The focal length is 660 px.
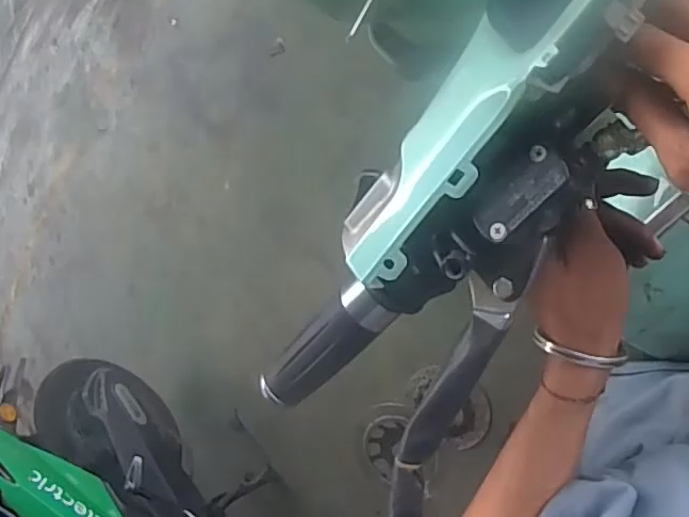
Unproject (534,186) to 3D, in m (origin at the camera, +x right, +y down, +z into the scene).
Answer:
(0.088, -0.034, 0.296)

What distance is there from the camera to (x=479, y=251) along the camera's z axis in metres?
0.327

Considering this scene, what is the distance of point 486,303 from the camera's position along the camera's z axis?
340 millimetres

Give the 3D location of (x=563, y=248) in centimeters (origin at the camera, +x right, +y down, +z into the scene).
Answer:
(11.9, -0.5, 34.6)

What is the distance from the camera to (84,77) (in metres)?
1.938

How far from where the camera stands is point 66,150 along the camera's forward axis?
2.016m

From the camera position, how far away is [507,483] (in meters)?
0.396

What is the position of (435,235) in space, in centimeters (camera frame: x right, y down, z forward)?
(4.6, -1.2, 32.9)

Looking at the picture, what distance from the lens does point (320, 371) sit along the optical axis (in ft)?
1.340

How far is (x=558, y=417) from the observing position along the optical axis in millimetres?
374

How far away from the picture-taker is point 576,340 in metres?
0.356

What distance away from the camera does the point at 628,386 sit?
0.494m
